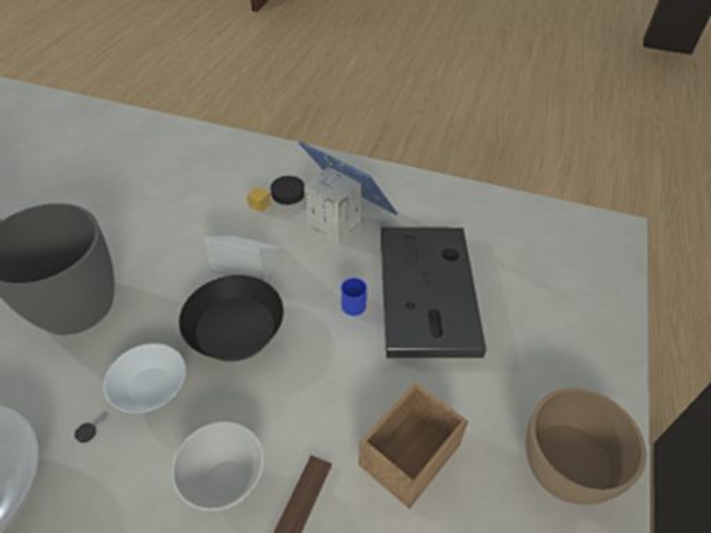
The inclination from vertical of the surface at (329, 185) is 90 degrees.
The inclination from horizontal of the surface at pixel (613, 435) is 77 degrees.
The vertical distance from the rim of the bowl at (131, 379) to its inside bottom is 2 cm.
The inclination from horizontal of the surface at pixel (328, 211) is 90 degrees.
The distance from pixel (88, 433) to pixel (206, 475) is 14 cm.
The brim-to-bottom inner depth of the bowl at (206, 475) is 4 cm.
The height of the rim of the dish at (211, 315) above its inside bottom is 3 cm.
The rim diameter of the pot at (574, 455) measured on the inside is 10 cm.
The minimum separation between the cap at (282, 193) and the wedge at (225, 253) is 8 cm.
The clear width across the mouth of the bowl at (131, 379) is 8 cm.
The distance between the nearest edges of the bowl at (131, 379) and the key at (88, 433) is 2 cm.
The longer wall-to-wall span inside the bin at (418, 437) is 8 cm.
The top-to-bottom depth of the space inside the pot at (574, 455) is 5 cm.
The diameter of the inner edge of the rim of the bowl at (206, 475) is 8 cm.
